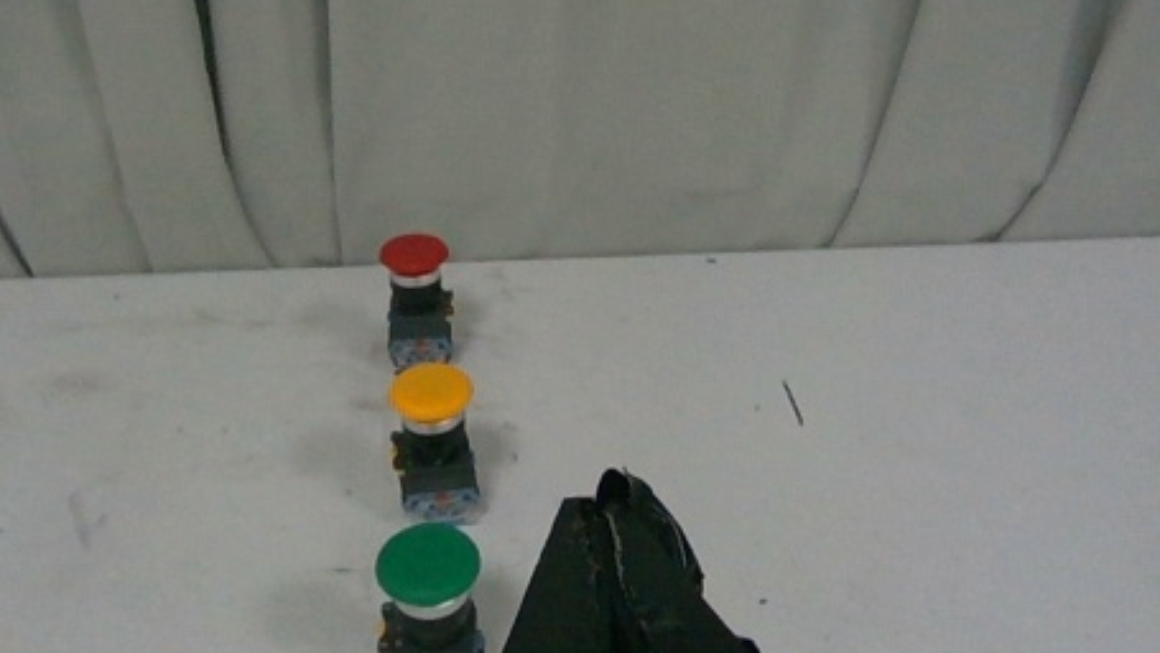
<question>If two balls were rolled at equal speed straight from the camera, one to the red-capped button at pixel <409, 253> and one to the green-capped button at pixel <427, 564>, which object would be hit later, the green-capped button at pixel <427, 564> or the red-capped button at pixel <409, 253>?</question>
<answer>the red-capped button</answer>
<question>To make 'the green-capped button at pixel <427, 564> is ___ the camera than the red-capped button at pixel <409, 253>' false, which would you put in the blank, closer to or farther from?</question>
<answer>farther from</answer>
